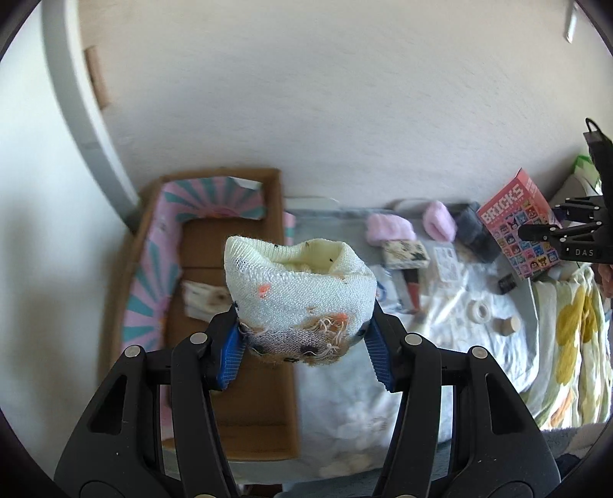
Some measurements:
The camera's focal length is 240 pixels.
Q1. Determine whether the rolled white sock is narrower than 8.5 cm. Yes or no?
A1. Yes.

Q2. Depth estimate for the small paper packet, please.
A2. Around 25.1 cm.

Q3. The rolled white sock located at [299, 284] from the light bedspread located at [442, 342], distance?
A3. Around 30.1 cm.

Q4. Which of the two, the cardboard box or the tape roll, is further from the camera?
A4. The tape roll.

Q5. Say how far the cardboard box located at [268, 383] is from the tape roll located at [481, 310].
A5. Around 34.5 cm.

